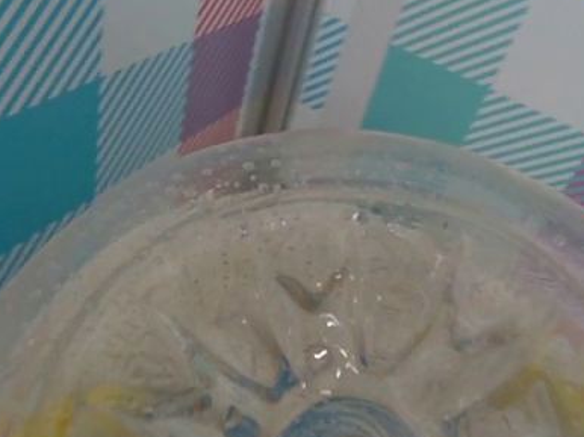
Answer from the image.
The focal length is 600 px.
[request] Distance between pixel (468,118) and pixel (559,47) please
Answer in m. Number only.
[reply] 0.088
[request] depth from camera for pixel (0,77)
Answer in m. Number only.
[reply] 0.274
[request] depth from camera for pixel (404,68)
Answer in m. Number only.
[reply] 0.473
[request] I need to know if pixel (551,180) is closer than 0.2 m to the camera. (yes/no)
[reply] No
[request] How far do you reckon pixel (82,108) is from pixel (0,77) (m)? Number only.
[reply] 0.063
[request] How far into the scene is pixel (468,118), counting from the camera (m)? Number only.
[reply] 0.466
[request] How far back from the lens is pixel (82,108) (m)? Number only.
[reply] 0.335
